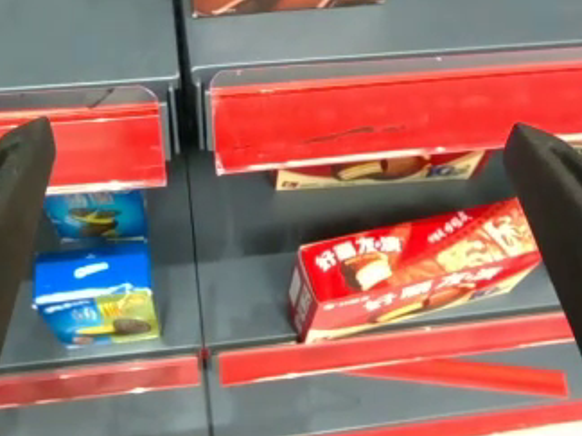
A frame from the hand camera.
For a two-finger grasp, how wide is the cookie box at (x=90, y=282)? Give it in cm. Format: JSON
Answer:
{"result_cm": 10.0}
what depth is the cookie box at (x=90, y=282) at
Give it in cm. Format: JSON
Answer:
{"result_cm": 51.5}
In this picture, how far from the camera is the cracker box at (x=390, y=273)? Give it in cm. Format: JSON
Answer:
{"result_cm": 55.1}
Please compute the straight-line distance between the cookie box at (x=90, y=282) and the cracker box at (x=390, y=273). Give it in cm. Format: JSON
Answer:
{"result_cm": 27.5}
